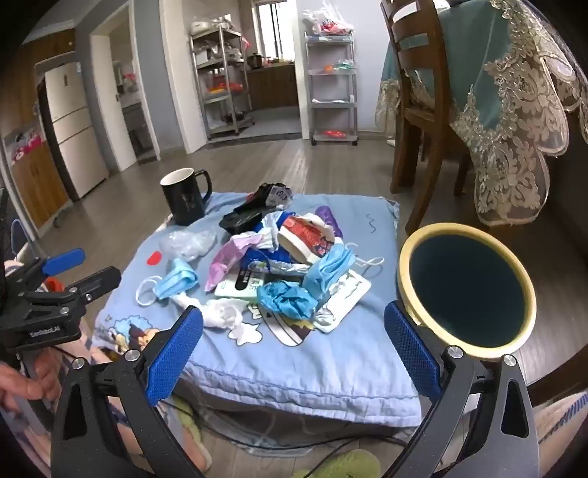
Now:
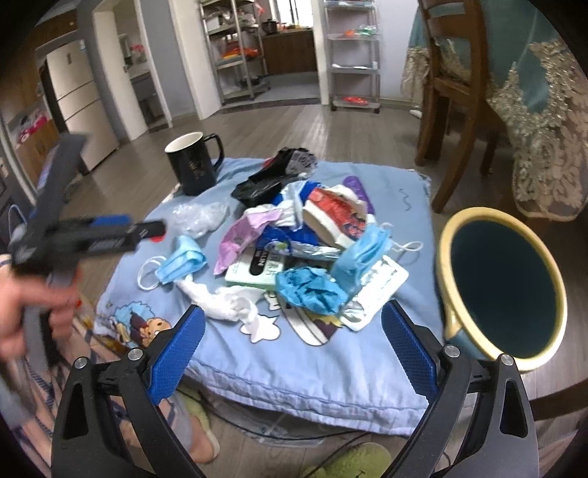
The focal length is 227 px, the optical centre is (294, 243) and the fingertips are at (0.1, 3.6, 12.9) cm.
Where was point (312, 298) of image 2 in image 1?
[287, 304]
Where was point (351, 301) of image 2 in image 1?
[322, 308]
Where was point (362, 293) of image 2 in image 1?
[331, 301]
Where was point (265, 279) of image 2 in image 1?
[249, 293]
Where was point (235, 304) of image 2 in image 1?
[223, 313]
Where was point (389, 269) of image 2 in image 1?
[354, 281]
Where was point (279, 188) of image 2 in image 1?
[260, 218]
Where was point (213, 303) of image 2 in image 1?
[205, 312]
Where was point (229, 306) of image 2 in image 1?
[218, 315]
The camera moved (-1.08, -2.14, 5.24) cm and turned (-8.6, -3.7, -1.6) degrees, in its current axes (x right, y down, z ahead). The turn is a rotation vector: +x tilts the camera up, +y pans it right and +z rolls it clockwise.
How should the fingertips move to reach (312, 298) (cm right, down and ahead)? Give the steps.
Same point in image 1: (287, 304)
Lens distortion: small
Without the rotation = (287, 304) rotated by (8.6, 3.7, 1.6) degrees = (300, 269)
Shift in y = 269 - 298 = -29 px
Pixels from centre = 269 - 243 = 26 px
Depth = (focal length * move down - pixels from centre * move ahead) / shift = (227 * (-2.14) - 26 * 5.24) / (-29) = (-485.78 - 136.24) / (-29) = -622.02 / (-29) = 21.4 cm
Right of the camera = (x - centre x) * depth / focal length = (312 - 294) * 21.4 / 227 = 1.7 cm
Down from the camera = (y - centre y) * depth / focal length = (298 - 243) * 21.4 / 227 = 5.2 cm
Offset = (right, down, depth) - fingertips = (1.7, 5.2, 21.4) - (0.1, 3.6, 12.9) = (1.6, 1.6, 8.5) cm
Between the fingers? no
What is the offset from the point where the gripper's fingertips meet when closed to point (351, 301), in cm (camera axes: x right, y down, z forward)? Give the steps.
Same point in image 1: (322, 308)
Lens distortion: small
Without the rotation = (322, 308) rotated by (8.6, 3.7, 1.6) degrees = (335, 274)
Shift in y = 274 - 301 = -27 px
Pixels from centre = 274 - 243 = 31 px
Depth = (focal length * move down - pixels from centre * move ahead) / shift = (227 * (-2.14) - 31 * 5.24) / (-27) = (-485.78 - 162.44) / (-27) = -648.22 / (-27) = 24.0 cm
Right of the camera ~ 6.3 cm
Down from the camera ~ 6.5 cm
Offset = (right, down, depth) - fingertips = (6.3, 6.5, 24.0) - (0.1, 3.6, 12.9) = (6.2, 2.9, 11.1) cm
Between the fingers? no
